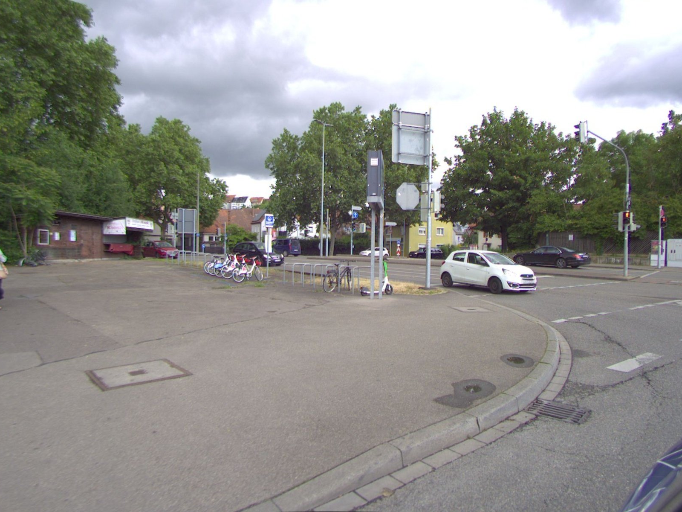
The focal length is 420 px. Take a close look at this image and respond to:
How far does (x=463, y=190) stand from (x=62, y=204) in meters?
34.9

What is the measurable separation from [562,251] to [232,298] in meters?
24.2

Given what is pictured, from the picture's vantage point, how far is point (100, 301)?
10.8 m

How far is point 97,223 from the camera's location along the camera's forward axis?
27.5 m

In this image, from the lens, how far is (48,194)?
2147cm

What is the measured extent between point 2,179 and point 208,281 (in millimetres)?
14065

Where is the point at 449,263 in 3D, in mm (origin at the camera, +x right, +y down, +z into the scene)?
(4326, 270, 17108)

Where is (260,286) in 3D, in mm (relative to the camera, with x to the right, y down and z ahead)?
(-3104, 1131, 16133)

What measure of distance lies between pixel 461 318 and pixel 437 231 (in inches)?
2699

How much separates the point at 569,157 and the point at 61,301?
133 feet

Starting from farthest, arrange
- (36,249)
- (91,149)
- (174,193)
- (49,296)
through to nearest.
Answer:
1. (174,193)
2. (91,149)
3. (36,249)
4. (49,296)

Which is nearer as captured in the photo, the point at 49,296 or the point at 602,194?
the point at 49,296

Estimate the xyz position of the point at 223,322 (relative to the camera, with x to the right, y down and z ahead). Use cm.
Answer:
(-228, 124, 816)

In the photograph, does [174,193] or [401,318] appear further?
[174,193]

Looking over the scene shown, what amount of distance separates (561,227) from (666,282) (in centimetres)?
1644

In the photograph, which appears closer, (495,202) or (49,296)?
(49,296)

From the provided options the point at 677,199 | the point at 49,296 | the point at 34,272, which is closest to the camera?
the point at 49,296

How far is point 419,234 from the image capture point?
242 ft

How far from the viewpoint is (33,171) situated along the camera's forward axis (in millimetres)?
20867

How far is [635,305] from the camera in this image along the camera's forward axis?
11.7 m

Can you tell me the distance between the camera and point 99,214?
1199 inches

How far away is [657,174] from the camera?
32248mm

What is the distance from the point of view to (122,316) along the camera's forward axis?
8.52m
